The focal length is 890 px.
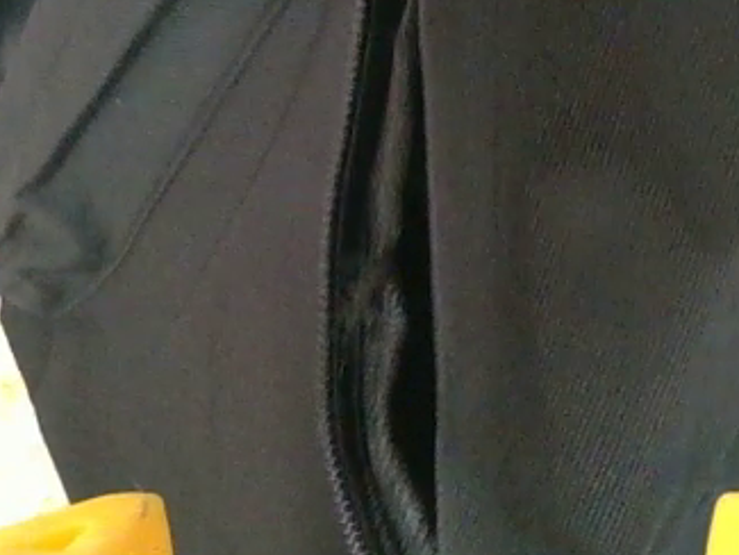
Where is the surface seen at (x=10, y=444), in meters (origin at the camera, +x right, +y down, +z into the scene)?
(-0.336, 0.155, 0.874)

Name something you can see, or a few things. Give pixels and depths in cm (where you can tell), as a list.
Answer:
- bag (608, 114): 15.3 cm
- part-open zipper slit (378, 344)

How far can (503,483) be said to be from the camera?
146mm

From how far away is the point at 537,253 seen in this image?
0.151 metres

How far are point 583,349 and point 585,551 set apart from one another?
0.034 metres

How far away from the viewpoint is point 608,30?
0.505 feet

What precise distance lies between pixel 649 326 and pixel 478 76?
0.052 metres

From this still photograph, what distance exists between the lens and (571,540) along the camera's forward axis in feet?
0.491

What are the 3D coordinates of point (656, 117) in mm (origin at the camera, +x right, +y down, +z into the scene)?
(51, -28, 152)

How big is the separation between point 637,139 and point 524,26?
28 millimetres

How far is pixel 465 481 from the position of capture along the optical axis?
145 millimetres

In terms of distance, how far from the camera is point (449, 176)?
0.490ft

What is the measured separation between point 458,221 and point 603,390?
0.038 m

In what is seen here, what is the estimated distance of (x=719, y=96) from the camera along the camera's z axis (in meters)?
0.152

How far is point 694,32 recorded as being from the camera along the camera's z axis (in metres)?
0.153
